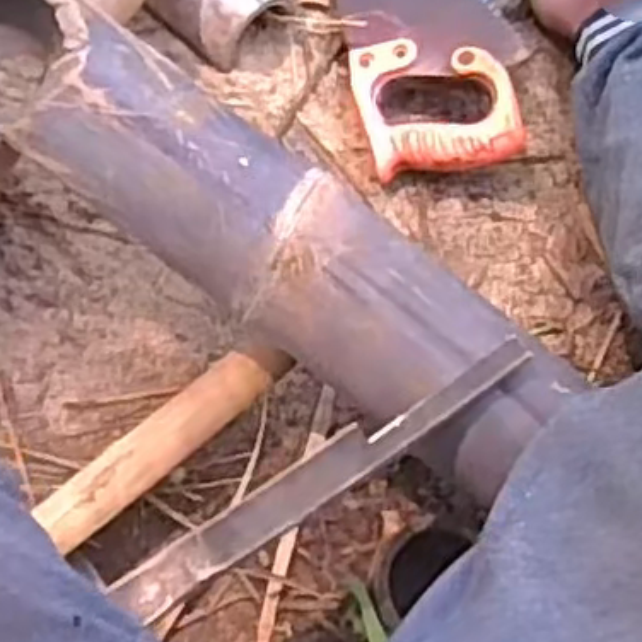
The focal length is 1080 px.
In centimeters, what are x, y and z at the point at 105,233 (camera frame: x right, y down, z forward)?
(-15.6, -6.4, 78.0)

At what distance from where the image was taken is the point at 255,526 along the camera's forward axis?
1.903 ft

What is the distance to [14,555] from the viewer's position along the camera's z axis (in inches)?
14.36

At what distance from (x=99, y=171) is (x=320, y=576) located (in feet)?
0.952

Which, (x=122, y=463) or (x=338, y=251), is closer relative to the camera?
(x=338, y=251)

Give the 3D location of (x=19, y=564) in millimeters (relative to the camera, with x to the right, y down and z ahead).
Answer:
(-99, 79, 365)

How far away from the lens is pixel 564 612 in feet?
1.593

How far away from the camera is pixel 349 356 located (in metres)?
0.600

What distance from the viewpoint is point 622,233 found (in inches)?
25.01

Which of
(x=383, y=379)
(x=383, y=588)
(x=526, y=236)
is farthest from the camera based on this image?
(x=526, y=236)

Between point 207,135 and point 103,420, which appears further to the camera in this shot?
point 103,420

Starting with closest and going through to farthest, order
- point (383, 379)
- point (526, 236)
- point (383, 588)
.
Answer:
point (383, 379)
point (383, 588)
point (526, 236)

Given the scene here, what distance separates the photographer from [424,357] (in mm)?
597

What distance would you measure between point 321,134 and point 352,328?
9.79 inches

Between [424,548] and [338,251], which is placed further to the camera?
[424,548]

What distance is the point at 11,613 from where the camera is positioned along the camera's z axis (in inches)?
13.50

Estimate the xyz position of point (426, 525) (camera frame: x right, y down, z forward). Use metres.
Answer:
(0.065, 0.125, 0.674)

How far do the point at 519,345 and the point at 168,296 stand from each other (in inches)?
10.86

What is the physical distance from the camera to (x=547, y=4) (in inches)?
32.08

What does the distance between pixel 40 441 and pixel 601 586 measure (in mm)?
392

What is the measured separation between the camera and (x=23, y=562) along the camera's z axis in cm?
36.8

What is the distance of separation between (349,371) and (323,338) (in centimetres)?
2.3

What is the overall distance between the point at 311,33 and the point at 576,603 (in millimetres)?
510
